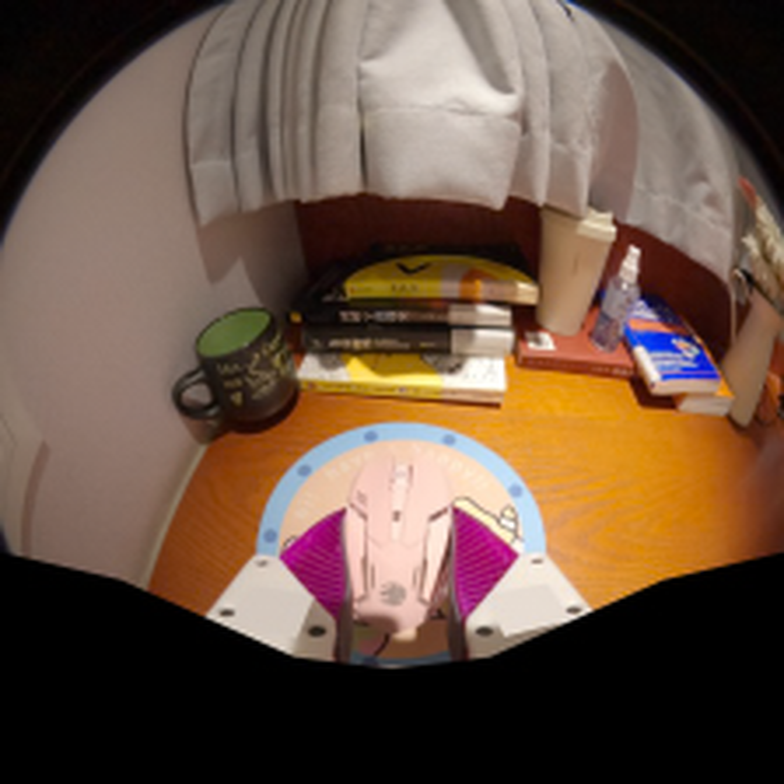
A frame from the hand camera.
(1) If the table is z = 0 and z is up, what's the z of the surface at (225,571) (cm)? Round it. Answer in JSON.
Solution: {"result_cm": 0}
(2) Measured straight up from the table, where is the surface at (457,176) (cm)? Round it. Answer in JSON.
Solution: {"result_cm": 21}
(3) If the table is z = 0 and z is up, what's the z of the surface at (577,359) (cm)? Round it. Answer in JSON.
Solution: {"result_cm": 2}
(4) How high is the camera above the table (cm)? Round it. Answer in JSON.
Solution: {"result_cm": 22}
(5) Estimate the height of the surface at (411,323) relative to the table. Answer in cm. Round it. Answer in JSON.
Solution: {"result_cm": 6}
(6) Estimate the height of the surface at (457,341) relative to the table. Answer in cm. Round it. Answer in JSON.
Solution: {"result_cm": 5}
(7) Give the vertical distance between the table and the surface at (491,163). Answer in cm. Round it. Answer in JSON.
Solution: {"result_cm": 22}
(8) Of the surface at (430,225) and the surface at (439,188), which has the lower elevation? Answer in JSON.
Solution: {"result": "surface at (430,225)"}
